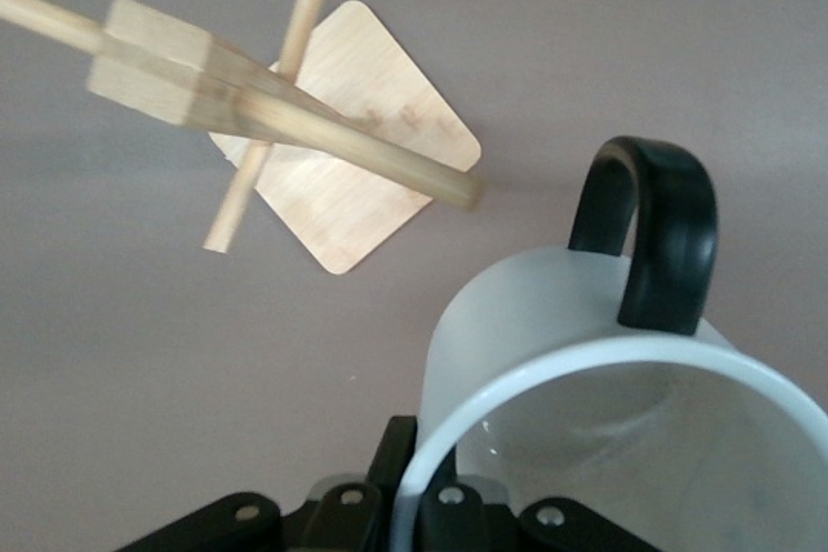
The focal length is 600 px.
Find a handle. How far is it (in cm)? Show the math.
Pixel: (654, 174)
Edges: (625, 325), (665, 144)
Size in pixels = √((665 - 625)² + (325 - 144)²) = 185 px
True size ≈ 3.9 cm
Depth = focal length × true size / size in pixels = 600 × 3.9 / 185 = 12.6 cm
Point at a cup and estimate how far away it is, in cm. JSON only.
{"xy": [630, 412], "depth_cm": 19.6}
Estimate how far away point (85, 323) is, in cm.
49.4
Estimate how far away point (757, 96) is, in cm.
49.0
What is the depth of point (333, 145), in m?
0.174
